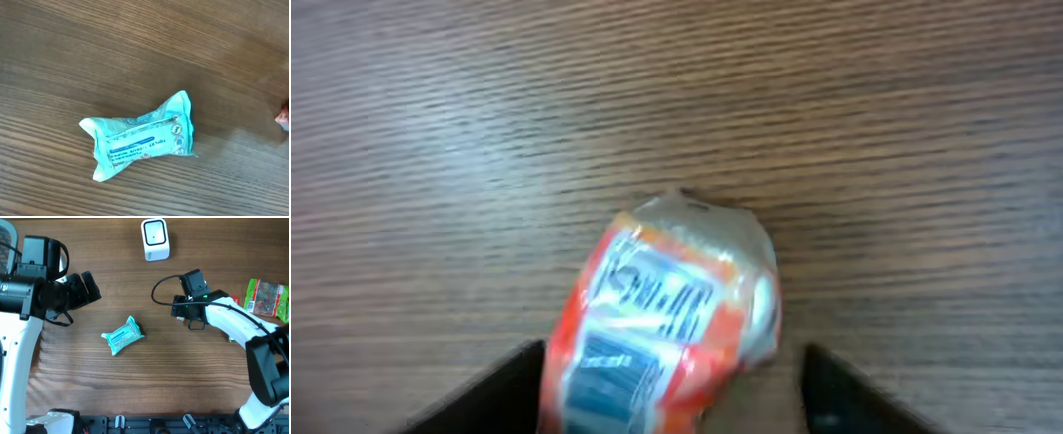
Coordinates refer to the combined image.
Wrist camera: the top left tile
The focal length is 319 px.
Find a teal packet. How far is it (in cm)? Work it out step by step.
Position in the image: (140, 137)
Edge pixels: (94, 149), (190, 122)
Span in the image = sqrt((190 - 94)^2 + (149 - 122)^2) = 100 px
Physical span: about 10.9 cm
Depth = focal length * physical span / span in the image = 319 * 10.9 / 100 = 34.8 cm
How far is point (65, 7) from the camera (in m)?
0.341
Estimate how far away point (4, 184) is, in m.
0.346
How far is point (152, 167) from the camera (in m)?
0.389
